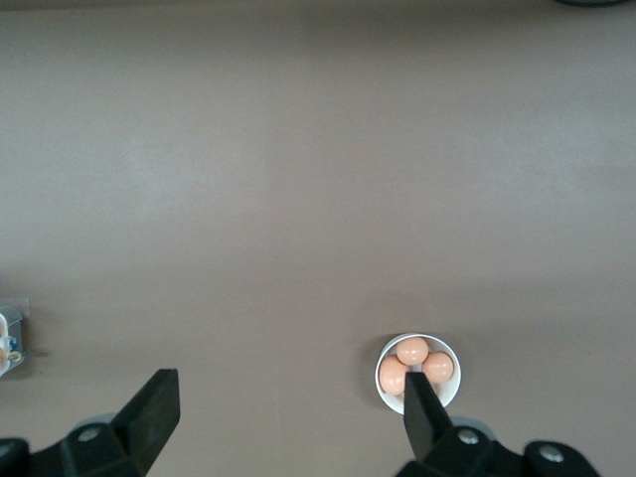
vertical end effector jog to the white bowl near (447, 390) in wrist frame - down: 19.3 cm
sideways move to the egg near (392, 373) - right: 11.3 cm
the white bowl left-right relation to gripper - right
